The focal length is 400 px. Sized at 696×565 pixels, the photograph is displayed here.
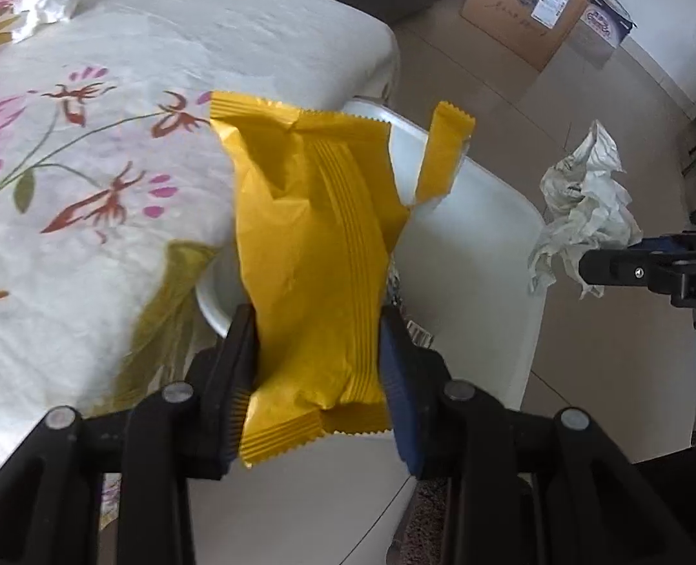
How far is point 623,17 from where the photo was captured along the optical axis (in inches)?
55.61

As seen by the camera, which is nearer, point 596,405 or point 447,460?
point 447,460

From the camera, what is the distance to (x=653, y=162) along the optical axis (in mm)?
1094

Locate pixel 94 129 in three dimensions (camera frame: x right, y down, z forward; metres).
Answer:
(-0.134, -0.077, 0.167)

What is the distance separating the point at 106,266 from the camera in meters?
0.144

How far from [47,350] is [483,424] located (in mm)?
152

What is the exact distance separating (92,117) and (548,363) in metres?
0.678

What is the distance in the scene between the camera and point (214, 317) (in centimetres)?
20.3

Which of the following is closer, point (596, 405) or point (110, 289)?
point (110, 289)

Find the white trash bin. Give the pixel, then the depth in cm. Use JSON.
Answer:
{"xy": [489, 225], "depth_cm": 34.9}

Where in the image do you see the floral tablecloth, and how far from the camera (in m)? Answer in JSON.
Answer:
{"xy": [10, 213], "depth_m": 0.136}

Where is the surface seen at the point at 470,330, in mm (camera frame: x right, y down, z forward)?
(118, 48, 368)

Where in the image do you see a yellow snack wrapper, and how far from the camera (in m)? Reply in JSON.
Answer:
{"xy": [314, 251], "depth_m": 0.106}

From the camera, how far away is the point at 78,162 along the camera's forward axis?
157 mm

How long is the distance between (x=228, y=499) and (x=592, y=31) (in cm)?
249.3

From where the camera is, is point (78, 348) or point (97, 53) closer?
point (78, 348)

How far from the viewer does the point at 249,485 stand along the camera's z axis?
1.323 ft

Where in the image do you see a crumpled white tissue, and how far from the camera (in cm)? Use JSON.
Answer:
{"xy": [47, 3], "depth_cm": 16.2}

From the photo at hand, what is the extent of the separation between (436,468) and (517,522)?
0.023 meters

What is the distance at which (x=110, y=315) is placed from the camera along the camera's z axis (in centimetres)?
13.7

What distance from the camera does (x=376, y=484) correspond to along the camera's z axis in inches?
17.72
